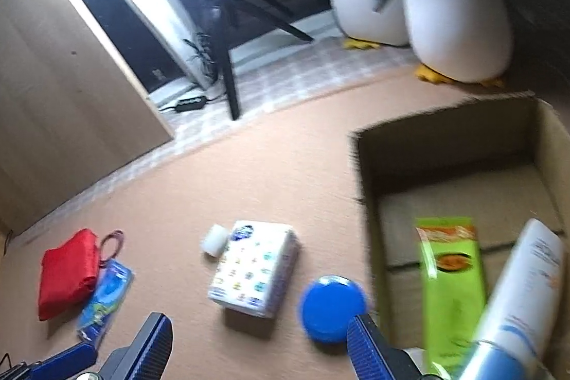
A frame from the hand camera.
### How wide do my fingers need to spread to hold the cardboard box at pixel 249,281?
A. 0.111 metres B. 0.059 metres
B

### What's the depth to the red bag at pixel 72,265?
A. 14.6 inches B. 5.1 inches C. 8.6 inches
A

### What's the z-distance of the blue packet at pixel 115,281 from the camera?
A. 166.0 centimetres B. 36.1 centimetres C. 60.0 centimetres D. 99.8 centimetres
B

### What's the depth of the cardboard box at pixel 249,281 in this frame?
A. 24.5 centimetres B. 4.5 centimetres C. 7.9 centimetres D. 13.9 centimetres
A

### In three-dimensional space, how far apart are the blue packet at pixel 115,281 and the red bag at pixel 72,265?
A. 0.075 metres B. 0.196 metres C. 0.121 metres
A

